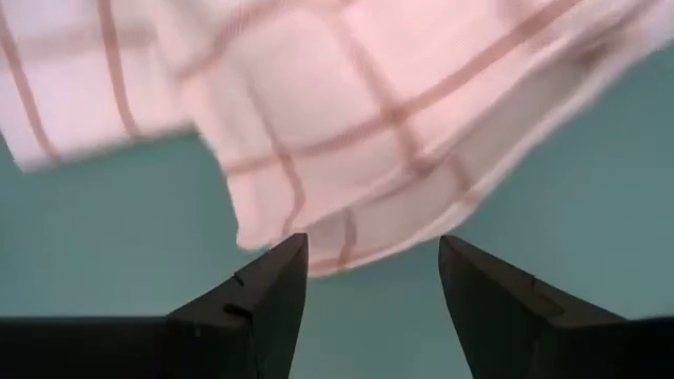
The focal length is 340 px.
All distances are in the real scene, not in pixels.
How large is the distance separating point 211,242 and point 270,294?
0.510 ft

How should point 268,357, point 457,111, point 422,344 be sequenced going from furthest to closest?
point 422,344
point 457,111
point 268,357

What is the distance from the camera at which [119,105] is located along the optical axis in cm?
19.8

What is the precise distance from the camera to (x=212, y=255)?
0.210 metres

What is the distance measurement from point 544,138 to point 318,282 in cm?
13.7

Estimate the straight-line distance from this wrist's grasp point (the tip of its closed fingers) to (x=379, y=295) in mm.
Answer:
88

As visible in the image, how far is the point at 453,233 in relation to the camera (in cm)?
17.2

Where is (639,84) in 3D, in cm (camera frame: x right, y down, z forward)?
(12.8, -4.6, 14.6)

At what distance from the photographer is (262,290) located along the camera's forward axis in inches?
2.71

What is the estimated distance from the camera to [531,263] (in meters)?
0.167

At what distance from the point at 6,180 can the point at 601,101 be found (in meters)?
0.370

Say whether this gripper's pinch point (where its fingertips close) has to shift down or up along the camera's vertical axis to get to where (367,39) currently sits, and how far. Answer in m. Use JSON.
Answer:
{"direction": "up", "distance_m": 0.078}

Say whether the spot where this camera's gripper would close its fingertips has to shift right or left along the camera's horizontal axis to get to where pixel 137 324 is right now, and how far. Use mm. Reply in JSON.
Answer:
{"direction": "left", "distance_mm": 32}

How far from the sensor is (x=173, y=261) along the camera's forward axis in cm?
21.8

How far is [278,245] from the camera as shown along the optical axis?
0.310 ft

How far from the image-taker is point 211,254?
8.28 inches

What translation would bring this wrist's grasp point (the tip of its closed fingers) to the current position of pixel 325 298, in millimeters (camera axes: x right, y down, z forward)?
(-19, 42, 87)

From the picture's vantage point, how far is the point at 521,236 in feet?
0.546

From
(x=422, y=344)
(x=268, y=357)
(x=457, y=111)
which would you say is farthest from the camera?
(x=422, y=344)

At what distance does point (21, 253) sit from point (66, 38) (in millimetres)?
166

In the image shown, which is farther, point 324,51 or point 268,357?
point 324,51

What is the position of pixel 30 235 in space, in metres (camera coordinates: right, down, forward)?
(-0.227, 0.032, 0.248)

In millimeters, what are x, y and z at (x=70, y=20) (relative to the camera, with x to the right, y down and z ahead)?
(-155, -97, 194)

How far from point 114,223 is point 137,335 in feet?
0.766

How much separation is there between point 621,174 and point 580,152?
0.78 inches

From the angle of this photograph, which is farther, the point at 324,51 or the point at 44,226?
the point at 44,226
